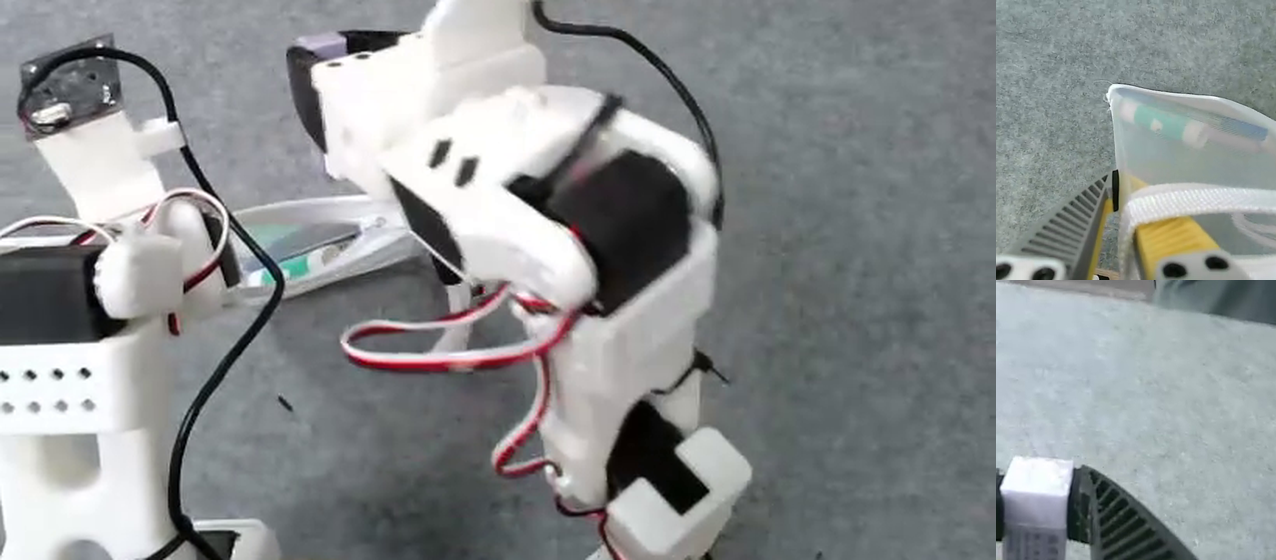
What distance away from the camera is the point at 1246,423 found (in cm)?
45.2

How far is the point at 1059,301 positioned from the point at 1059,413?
16.1cm

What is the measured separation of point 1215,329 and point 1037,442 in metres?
0.21

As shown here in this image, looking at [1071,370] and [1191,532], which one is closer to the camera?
[1191,532]

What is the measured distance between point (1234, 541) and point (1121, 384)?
18.1 centimetres

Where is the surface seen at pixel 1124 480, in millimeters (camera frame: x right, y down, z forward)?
(-10, 52, 437)

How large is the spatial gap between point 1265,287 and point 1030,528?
0.72 metres

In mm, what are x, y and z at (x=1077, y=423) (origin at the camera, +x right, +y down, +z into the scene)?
(-55, 4, 478)

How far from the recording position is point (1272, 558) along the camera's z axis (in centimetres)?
38.8

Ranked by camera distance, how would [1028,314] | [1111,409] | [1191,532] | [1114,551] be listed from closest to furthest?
[1114,551]
[1191,532]
[1111,409]
[1028,314]

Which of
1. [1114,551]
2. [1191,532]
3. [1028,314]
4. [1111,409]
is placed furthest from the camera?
[1028,314]

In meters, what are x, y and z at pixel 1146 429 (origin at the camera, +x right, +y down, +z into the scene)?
(0.009, 0.008, 0.463)

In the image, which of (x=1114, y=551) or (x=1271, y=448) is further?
(x=1271, y=448)

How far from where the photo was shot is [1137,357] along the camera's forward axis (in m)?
0.51

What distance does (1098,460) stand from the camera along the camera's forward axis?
452mm

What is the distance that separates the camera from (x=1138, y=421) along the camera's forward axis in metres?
0.47

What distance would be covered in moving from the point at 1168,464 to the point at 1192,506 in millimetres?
41

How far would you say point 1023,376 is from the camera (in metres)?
0.52

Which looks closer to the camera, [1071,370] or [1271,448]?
[1271,448]

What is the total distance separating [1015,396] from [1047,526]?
40.5cm

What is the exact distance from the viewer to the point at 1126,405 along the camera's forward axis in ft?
1.58

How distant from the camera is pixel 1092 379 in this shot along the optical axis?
0.51 m

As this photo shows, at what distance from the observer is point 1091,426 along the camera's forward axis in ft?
1.55
